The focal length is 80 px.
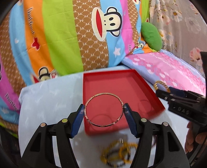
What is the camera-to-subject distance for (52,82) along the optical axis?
320 millimetres

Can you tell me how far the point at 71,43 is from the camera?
0.300 meters

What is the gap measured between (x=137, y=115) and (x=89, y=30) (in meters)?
0.365

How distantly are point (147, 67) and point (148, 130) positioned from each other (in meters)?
0.430

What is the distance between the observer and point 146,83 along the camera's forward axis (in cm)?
28.1

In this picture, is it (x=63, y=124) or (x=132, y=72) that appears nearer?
(x=63, y=124)

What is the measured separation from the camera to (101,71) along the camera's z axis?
13.25 inches

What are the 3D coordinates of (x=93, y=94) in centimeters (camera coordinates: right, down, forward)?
(-3.9, 4.1, 29.9)

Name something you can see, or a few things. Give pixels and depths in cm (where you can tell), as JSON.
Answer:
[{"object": "thin rose-gold bangle", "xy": [103, 93]}, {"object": "open red box", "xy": [116, 82], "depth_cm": 35.3}, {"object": "pale blue cloth", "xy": [52, 96], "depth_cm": 28.3}]

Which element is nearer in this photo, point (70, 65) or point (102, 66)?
point (70, 65)

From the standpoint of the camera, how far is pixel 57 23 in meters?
0.221

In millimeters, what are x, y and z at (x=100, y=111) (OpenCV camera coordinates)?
(-11, 90, 244)

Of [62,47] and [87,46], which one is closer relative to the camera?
[62,47]

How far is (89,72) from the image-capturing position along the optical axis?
32.7cm

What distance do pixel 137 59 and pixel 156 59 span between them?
191 mm

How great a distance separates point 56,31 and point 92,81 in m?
0.284

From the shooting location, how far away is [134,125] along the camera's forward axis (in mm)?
68

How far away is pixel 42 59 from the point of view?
0.277m
